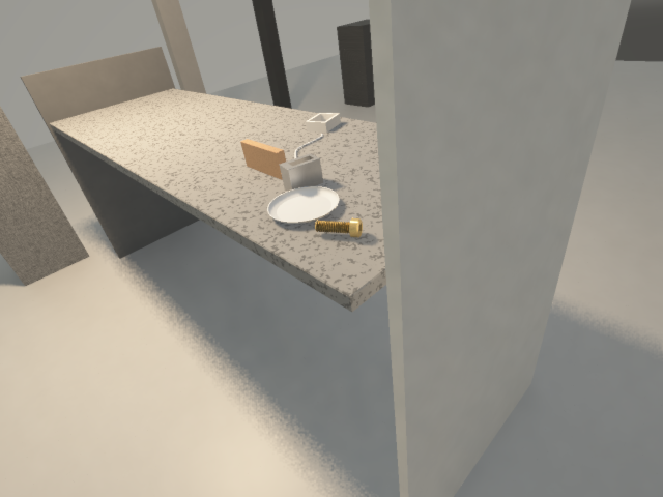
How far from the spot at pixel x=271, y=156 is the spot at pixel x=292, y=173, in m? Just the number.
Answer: 0.101
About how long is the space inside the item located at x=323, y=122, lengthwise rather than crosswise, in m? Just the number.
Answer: 0.069
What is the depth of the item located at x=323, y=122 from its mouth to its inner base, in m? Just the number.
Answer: 0.022
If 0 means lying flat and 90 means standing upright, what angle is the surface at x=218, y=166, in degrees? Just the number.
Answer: 0
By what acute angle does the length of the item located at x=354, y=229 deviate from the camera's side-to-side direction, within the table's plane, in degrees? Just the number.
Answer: 17
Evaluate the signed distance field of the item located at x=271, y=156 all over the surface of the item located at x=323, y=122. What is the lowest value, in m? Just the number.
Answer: 0.234
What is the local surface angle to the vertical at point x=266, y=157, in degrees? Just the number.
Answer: 0
